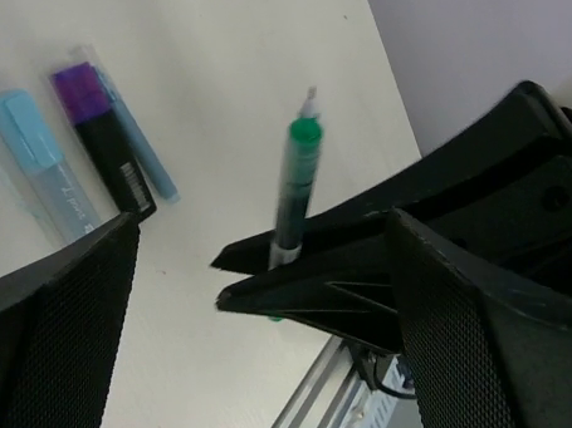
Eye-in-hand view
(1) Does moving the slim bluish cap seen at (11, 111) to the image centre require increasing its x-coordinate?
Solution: yes
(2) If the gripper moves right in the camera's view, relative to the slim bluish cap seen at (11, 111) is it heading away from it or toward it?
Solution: away from it
